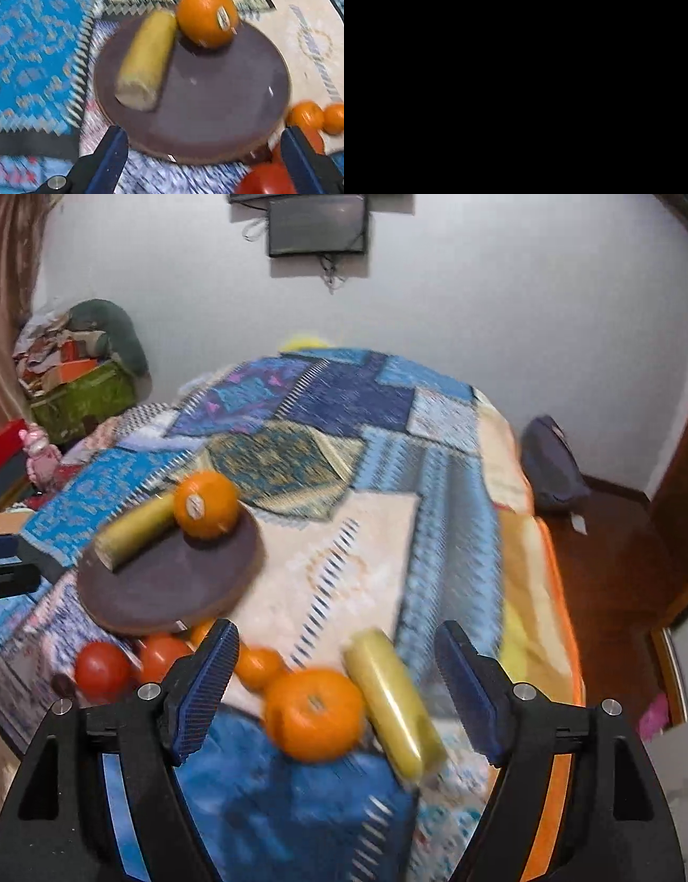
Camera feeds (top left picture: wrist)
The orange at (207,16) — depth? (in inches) 10.2 in.
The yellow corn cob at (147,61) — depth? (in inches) 9.0 in.
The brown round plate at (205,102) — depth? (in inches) 9.8 in.
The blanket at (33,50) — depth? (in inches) 10.3 in.
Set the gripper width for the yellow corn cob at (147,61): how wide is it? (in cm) 4.0 cm.
